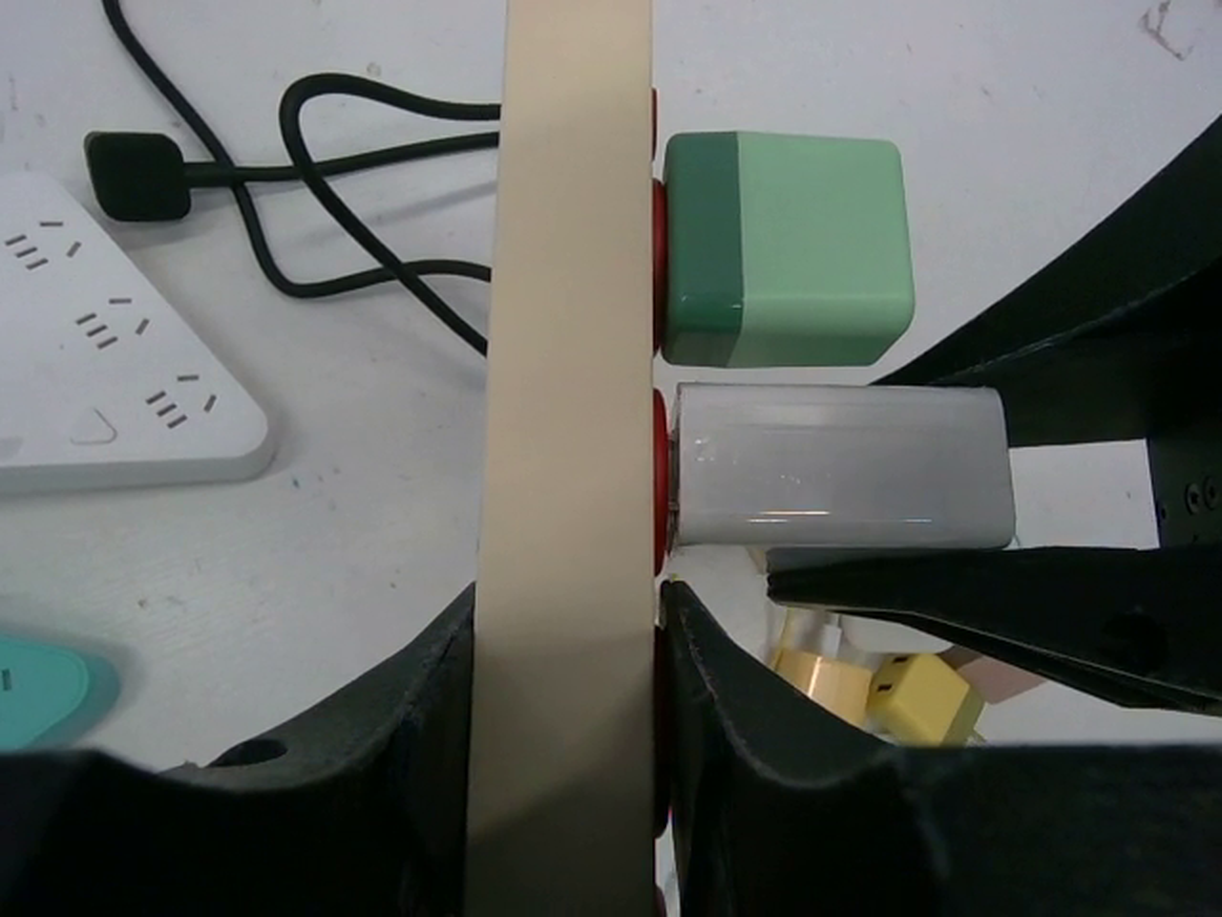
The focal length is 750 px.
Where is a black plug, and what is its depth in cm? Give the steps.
Position in the image: (138, 170)
Edges: (137, 134), (137, 220)
Apparent size = 220 - 134 = 86 px
True size: about 3.5 cm
Distance from the camera = focal length * true size / apparent size = 750 * 3.5 / 86 = 30.5 cm
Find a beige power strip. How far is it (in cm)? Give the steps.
Position in the image: (562, 734)
Edges: (487, 458), (652, 458)
Apparent size = 652 - 487 = 165 px
True size: about 2.6 cm
Distance from the camera = focal length * true size / apparent size = 750 * 2.6 / 165 = 11.8 cm
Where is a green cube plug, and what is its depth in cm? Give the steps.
Position in the image: (787, 228)
Edges: (668, 249), (908, 252)
Apparent size = sqrt((908 - 668)^2 + (252 - 249)^2) = 240 px
True size: about 4.4 cm
Distance from the camera = focal length * true size / apparent size = 750 * 4.4 / 240 = 13.8 cm
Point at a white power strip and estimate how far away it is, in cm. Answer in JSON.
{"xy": [117, 400], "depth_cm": 28.7}
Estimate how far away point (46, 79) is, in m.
0.337
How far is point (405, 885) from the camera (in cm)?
7.5
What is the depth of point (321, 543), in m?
0.331
